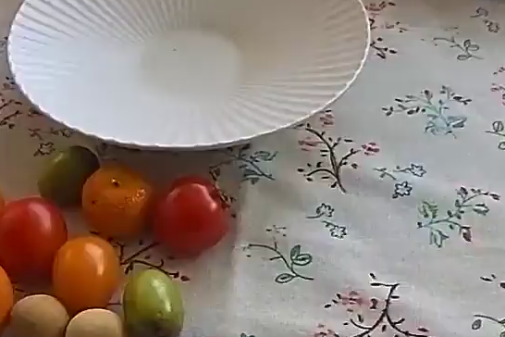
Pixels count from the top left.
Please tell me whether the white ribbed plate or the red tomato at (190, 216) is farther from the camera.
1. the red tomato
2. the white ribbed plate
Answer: 2
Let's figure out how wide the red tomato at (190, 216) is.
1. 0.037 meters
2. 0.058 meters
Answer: 1
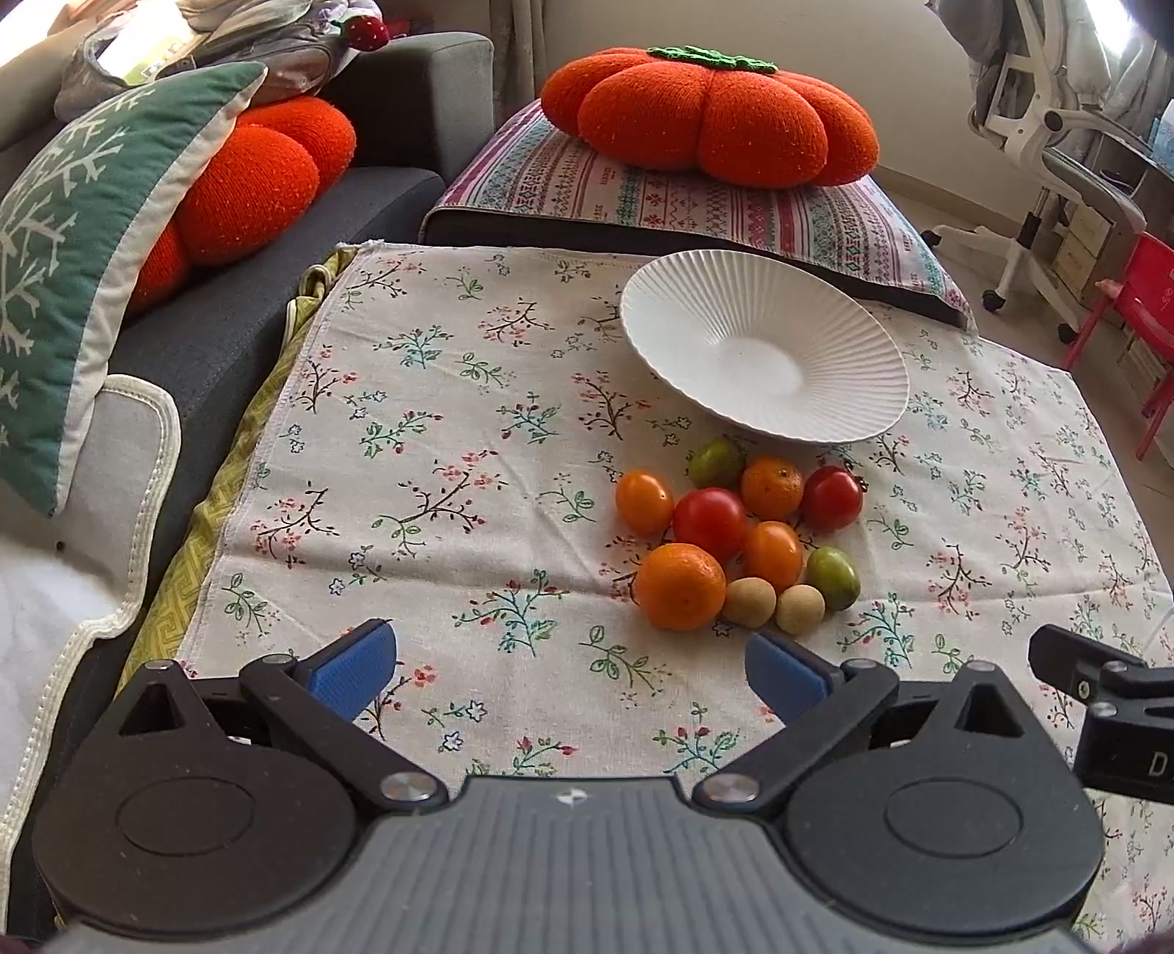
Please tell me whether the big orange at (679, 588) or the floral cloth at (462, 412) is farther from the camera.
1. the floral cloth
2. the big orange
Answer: 1
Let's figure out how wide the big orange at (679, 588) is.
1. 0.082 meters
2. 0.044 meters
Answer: 2
